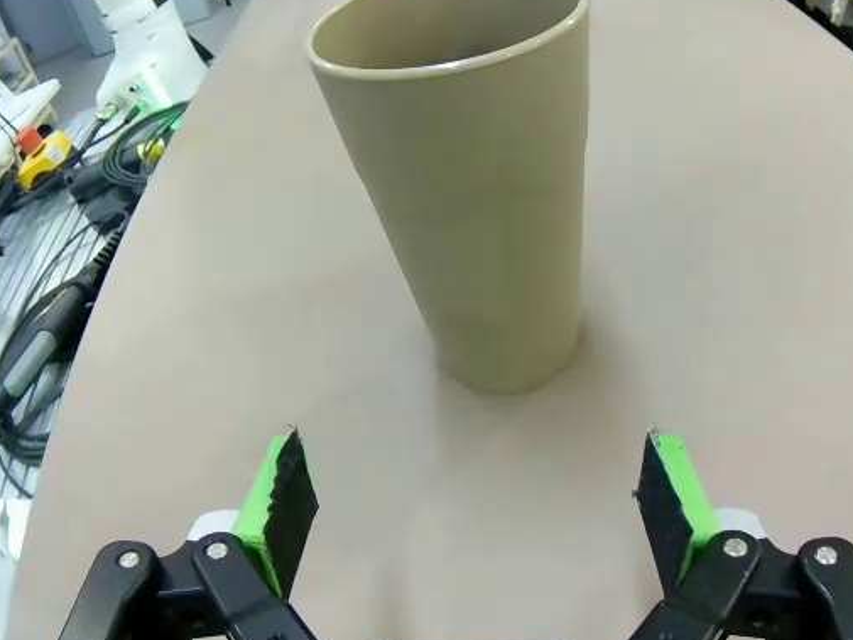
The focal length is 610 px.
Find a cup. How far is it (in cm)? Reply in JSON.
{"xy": [470, 171], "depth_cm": 16.7}
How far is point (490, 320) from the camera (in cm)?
22.0
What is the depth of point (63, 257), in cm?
65.6
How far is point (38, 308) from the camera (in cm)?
57.1
